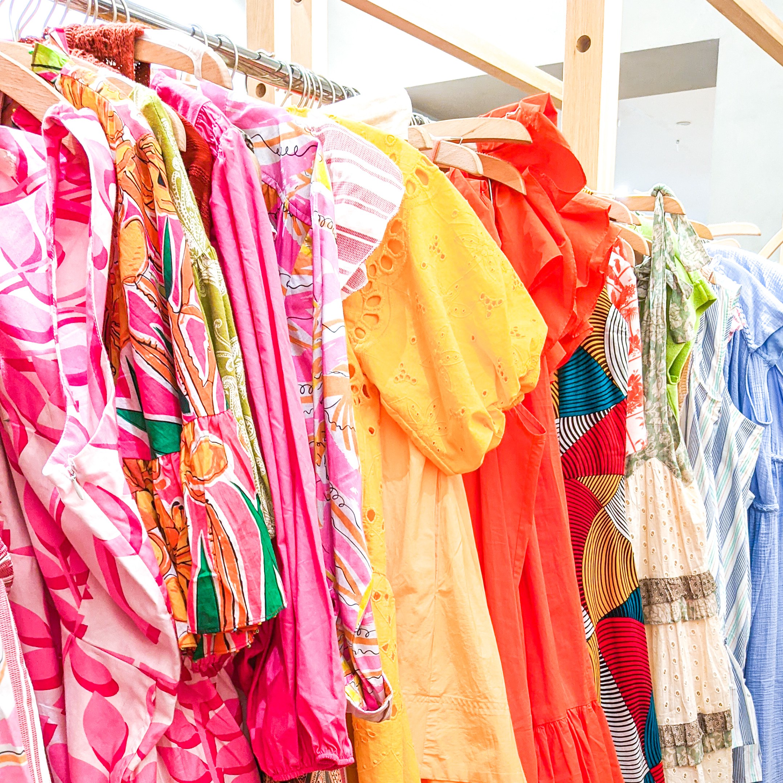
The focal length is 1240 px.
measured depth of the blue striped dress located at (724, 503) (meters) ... 2.2
